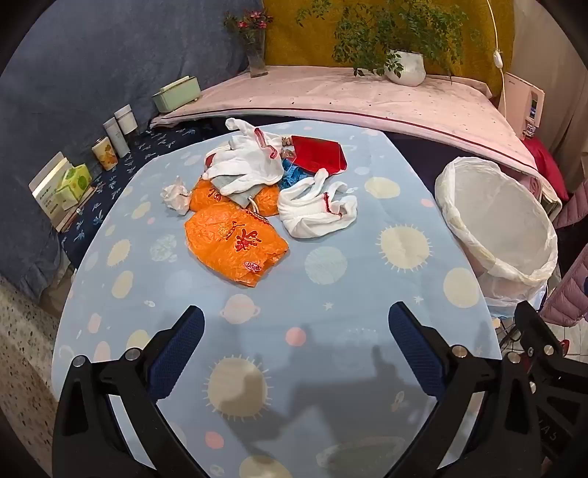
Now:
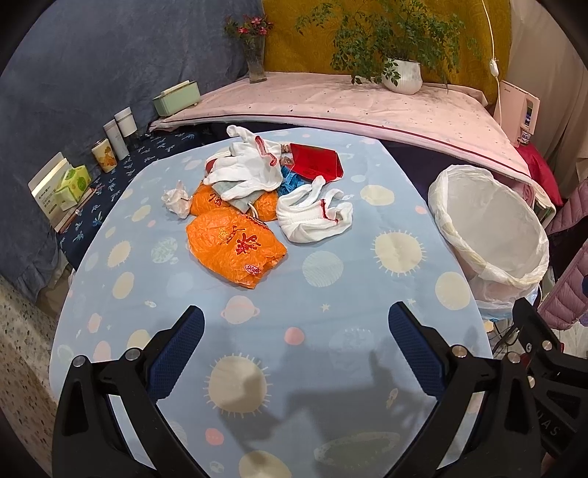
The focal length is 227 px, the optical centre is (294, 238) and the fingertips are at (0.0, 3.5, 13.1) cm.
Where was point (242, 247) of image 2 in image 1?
[242, 243]
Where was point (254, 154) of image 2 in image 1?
[254, 147]
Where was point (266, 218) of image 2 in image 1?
[267, 212]
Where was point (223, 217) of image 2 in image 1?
[222, 212]
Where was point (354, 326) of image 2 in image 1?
[358, 326]
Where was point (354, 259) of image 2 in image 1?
[359, 255]
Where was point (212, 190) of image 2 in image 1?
[211, 185]
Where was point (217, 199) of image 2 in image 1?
[217, 194]
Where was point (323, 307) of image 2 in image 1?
[326, 306]
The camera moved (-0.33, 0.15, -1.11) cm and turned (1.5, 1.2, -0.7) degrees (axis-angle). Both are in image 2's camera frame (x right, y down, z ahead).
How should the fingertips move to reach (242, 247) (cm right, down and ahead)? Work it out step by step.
In image 1: (242, 243)
Lens distortion: small
With the camera's turn undone = (242, 243) rotated by (-1.5, -1.2, 0.7) degrees = (237, 248)
Disparity in x = 237 - 242 = -5 px, too small to triangulate
Depth by eye ~ 25.3 cm
Right of the camera ~ -6.0 cm
Down from the camera ~ 1.0 cm
Offset = (right, down, depth) - fingertips = (-6.0, 1.0, 25.3) - (0.0, 3.5, 13.1) = (-6.0, -2.5, 12.2) cm
Would closing now pinch that exact spot? no
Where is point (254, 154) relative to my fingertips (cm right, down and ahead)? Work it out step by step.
In image 1: (254, 147)
Lens distortion: small
With the camera's turn undone = (254, 147) rotated by (-1.5, -1.2, 0.7) degrees = (251, 153)
Disparity in x = 251 - 254 = -3 px, too small to triangulate
Depth by eye ~ 32.4 cm
Right of the camera ~ -6.1 cm
Down from the camera ~ -12.8 cm
Offset = (right, down, depth) - fingertips = (-6.1, -12.8, 32.4) - (0.0, 3.5, 13.1) = (-6.1, -16.3, 19.3) cm
Would closing now pinch that exact spot? no
